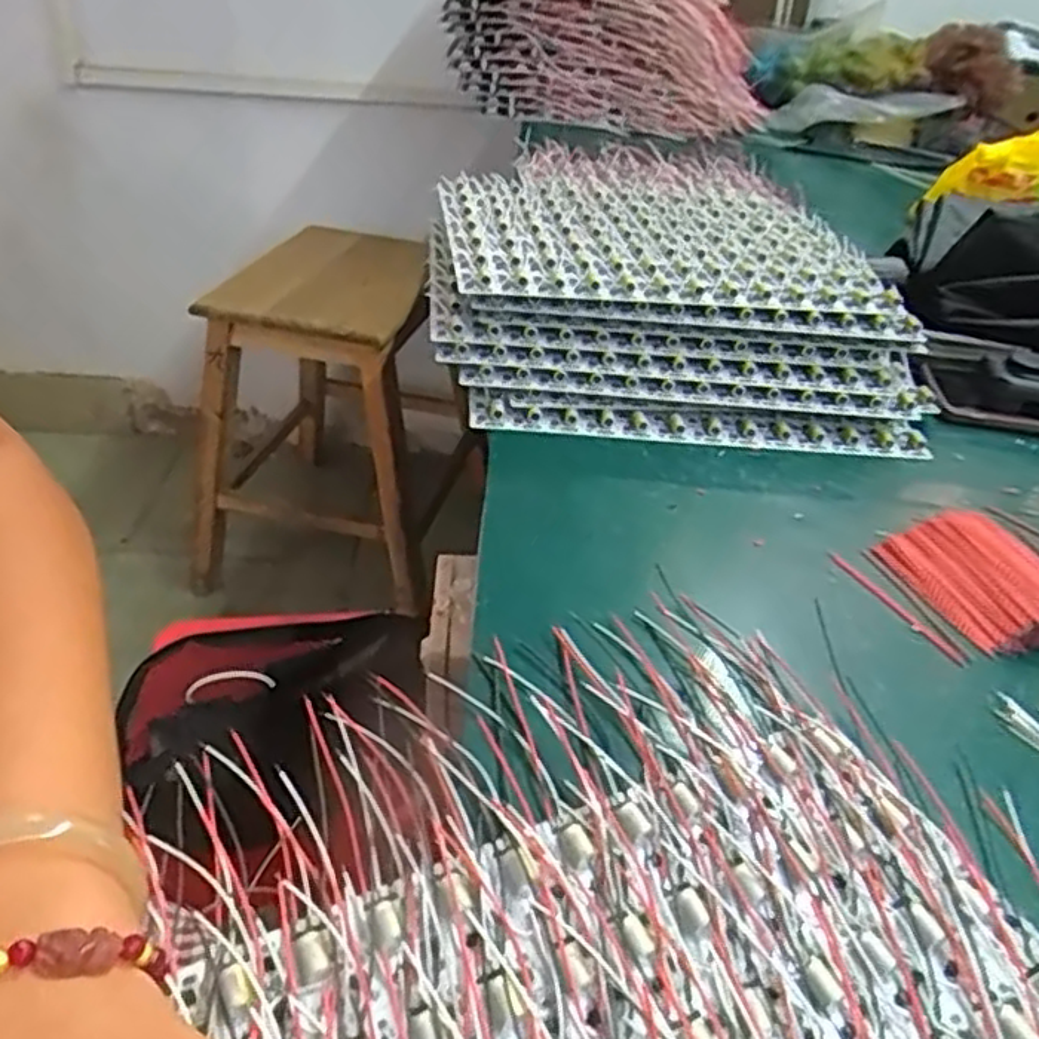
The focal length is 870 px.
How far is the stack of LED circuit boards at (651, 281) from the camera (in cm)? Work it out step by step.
Opposite edges: (429, 297), (923, 332)
True size ≈ 35.8 cm
Apparent size = √((923 − 429)² + (332 − 297)²) = 495 px
Depth = focal length × true size ÷ apparent size = 870 × 35.8 ÷ 495 = 62.9 cm
